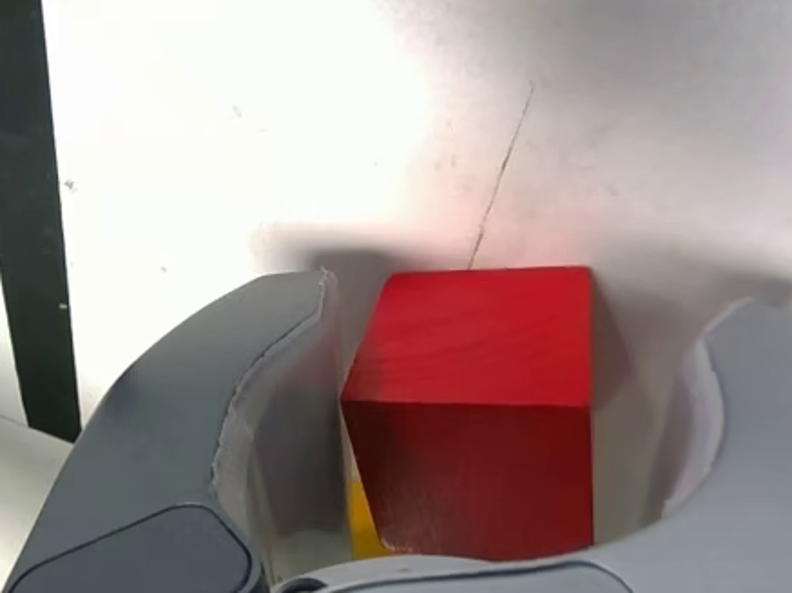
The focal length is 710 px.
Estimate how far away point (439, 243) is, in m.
0.139
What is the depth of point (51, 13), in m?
0.133
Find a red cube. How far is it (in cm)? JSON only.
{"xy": [468, 387], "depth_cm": 11.0}
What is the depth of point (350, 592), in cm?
6.1
